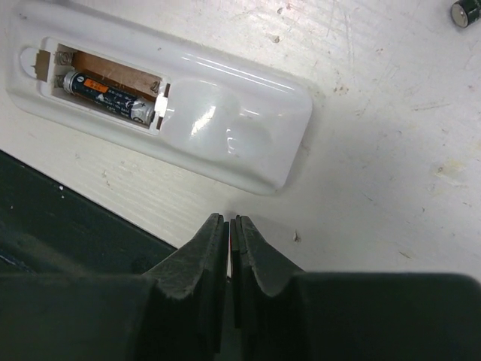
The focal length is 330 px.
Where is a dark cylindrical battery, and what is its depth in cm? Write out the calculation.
Position in the image: (128, 105)
Endpoints: (64, 78), (153, 116)
Span in pixels = √((153 − 64)² + (116 − 78)²) = 97 px
Physical span ≈ 4.1 cm
Distance = focal length × physical span ÷ span in pixels = 330 × 4.1 ÷ 97 = 13.9 cm
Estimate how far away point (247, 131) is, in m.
0.128
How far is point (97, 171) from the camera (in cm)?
16.8
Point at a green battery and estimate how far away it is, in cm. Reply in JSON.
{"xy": [470, 15], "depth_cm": 11.4}
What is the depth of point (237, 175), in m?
0.143
